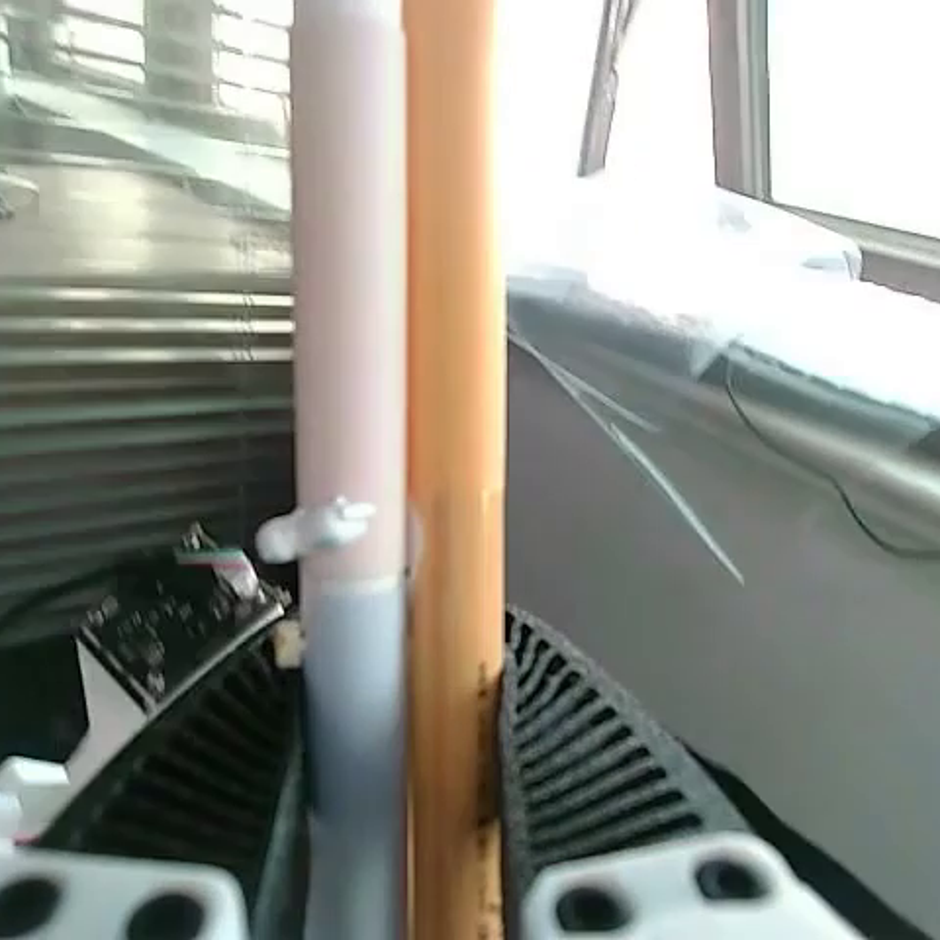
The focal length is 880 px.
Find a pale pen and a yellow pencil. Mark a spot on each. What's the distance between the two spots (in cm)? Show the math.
Pale pen: pixel (345, 296), depth ≈ 9.4 cm
Yellow pencil: pixel (451, 392), depth ≈ 10.0 cm
Gap across the image ≈ 1.5 cm
Depth gap = 10.0 − 9.4 = 0.6 cm
Total distance = √(gap across the image² + depth gap²) = √(1.5² + 0.6²) = 1.6 cm
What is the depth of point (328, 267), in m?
0.09
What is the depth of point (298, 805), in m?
0.09
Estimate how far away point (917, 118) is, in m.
0.87
